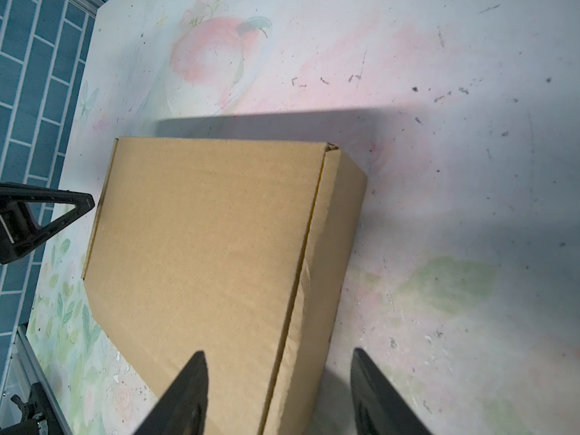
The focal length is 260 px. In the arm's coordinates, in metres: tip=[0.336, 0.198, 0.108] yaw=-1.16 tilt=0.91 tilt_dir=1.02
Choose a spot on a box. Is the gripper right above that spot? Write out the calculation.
Box: at (226, 225)
Going straight down, the gripper lands at: (359, 327)
Offset right in the picture ≈ -0.065 m
Offset up in the picture ≈ 0.062 m
Picture right, in the arm's axes = (cos(yaw), sin(yaw)) = (cos(-1.16), sin(-1.16)) = (0.399, -0.917)
Picture up, in the arm's axes = (-sin(yaw), cos(yaw)) = (0.917, 0.399)
Move = offset right * picture right + offset up * picture up = -0.065 * (0.399, -0.917) + 0.062 * (0.917, 0.399) = (0.031, 0.084) m
New position = tip + move = (0.336, 0.198) + (0.031, 0.084) = (0.367, 0.282) m
Distance to move = sqrt(0.031^2 + 0.084^2) = 0.090 m
Lined up (within 0.02 m)? 0.090 >= 0.02, so no
